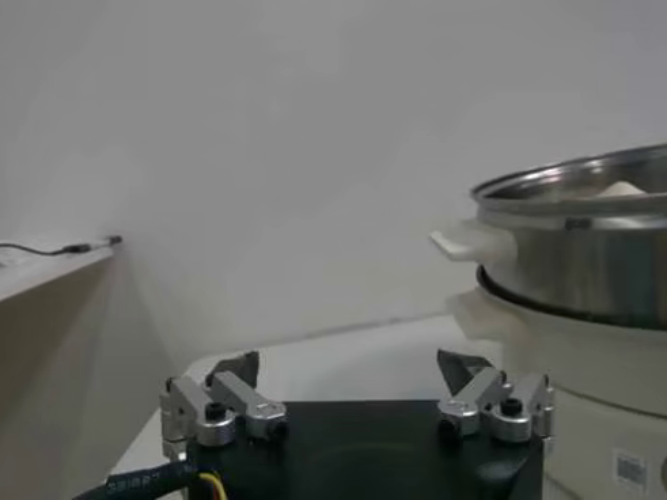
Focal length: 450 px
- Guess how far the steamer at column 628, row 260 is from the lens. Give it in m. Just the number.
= 0.240
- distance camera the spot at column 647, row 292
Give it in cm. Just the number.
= 23.7
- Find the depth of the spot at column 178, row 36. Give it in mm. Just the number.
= 647
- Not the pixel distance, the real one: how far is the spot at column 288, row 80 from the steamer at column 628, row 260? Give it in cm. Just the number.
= 53.4
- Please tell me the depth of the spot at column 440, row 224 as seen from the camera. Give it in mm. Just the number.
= 689
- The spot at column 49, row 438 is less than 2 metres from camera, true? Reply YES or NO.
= YES.
